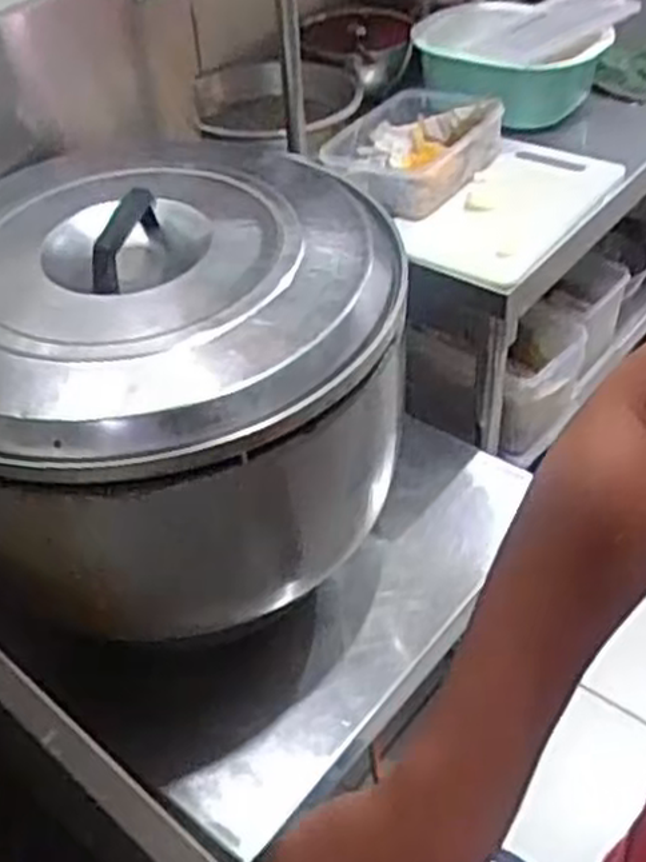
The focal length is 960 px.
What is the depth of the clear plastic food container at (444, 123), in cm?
129.4
